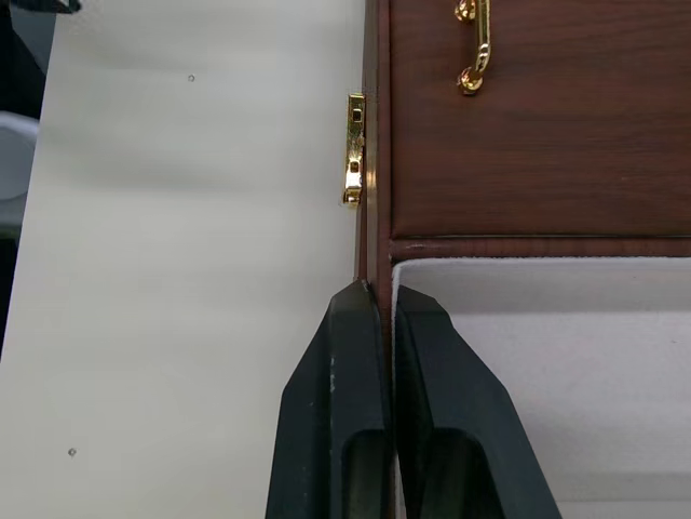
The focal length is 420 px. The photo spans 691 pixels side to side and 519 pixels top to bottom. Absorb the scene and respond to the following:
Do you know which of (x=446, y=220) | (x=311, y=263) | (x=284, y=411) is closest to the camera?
(x=284, y=411)

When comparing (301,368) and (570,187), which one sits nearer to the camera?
(301,368)

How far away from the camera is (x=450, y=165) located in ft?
0.294

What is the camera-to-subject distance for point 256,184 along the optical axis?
18.8 cm

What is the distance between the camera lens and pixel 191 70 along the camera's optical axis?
196mm

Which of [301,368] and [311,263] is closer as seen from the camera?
[301,368]

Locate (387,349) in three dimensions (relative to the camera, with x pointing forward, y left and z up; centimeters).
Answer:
(7.8, -0.8, -1.7)

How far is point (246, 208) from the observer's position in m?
0.187

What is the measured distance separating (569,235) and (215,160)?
152 millimetres

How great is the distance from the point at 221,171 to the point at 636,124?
154mm

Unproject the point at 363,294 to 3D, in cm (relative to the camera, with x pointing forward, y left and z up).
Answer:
(8.1, -0.4, -0.7)

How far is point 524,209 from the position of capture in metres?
0.088

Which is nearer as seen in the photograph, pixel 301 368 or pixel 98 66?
pixel 301 368

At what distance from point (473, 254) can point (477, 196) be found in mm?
14

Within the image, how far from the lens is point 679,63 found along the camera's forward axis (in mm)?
95

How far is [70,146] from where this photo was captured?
0.191 meters

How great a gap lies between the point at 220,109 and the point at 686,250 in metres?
0.179

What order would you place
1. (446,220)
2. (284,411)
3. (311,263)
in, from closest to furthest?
1. (284,411)
2. (446,220)
3. (311,263)

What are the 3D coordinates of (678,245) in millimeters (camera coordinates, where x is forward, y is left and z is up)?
(83, -67, 2)

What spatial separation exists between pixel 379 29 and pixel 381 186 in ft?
0.128

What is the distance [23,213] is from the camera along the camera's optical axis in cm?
18.6

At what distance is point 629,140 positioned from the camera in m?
0.091

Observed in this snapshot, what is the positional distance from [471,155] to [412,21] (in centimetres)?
3.5
